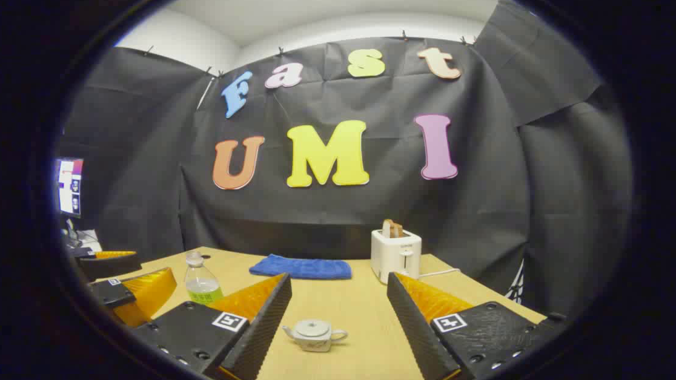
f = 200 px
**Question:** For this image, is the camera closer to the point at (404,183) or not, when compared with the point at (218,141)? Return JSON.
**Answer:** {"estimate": true}

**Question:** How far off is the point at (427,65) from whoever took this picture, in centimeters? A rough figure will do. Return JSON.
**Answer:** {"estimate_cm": 74}

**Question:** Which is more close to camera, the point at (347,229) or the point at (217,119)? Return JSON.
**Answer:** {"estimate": "point at (347,229)"}

